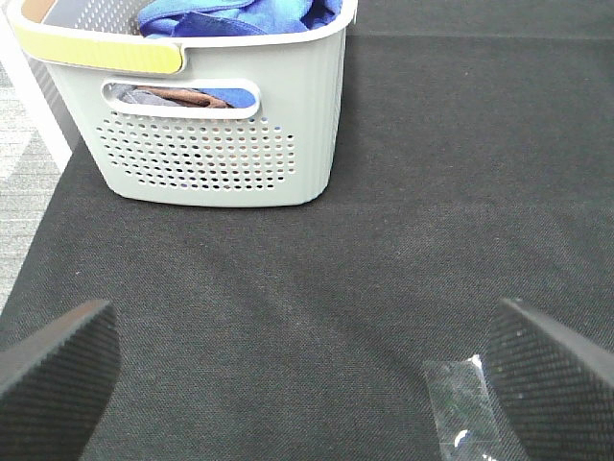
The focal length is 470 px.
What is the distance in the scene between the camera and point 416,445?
333mm

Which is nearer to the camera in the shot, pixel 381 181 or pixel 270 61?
pixel 270 61

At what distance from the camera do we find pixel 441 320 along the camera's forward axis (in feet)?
1.29

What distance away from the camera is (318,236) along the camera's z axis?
0.45m

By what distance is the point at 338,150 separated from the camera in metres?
0.53

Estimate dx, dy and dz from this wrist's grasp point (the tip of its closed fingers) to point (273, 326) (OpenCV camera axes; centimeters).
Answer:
(-2.6, 6.5, 27.3)

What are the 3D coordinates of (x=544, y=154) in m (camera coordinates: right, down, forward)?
(0.261, -0.061, 0.521)

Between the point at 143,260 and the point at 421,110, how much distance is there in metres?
0.36

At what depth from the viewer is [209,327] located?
39.4 centimetres

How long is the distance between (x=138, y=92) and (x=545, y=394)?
0.36 meters

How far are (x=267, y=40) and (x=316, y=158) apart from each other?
5.21 inches

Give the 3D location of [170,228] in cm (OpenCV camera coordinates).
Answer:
(-13.2, 1.8, 46.3)

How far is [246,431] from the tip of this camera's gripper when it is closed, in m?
0.26

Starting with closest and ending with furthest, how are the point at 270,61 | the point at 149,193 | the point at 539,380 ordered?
the point at 539,380
the point at 270,61
the point at 149,193

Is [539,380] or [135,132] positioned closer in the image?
[539,380]

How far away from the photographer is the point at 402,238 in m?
0.45

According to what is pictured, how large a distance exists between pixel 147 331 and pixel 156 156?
0.495ft

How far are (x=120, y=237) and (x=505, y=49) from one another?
555mm

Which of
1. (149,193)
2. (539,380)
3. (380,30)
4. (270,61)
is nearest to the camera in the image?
(539,380)

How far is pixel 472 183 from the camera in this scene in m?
0.49

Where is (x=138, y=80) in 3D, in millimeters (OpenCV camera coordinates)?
(-122, -95, 350)

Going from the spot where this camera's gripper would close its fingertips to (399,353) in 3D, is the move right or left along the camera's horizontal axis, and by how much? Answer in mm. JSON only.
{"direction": "right", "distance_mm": 75}

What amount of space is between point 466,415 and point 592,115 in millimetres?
404

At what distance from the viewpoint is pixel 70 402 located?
0.10 meters

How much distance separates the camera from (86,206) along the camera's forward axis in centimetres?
48.3

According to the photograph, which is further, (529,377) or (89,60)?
(89,60)

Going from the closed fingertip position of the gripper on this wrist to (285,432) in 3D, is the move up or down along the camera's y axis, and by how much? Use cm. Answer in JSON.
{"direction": "down", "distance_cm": 12.7}
